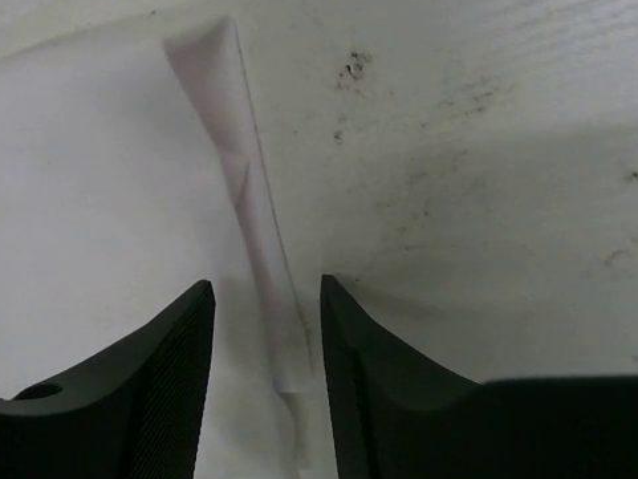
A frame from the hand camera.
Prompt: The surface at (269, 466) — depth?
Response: About 17.9 centimetres

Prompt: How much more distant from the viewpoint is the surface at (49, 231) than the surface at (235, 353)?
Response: About 3.0 centimetres

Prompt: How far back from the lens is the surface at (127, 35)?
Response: About 16.3 centimetres

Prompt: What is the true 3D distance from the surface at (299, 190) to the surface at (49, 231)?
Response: About 11.8 centimetres

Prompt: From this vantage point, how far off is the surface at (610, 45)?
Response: About 10.8 centimetres

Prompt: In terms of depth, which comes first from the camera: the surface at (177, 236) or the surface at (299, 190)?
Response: The surface at (299, 190)

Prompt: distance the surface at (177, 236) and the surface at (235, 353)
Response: About 4.4 centimetres

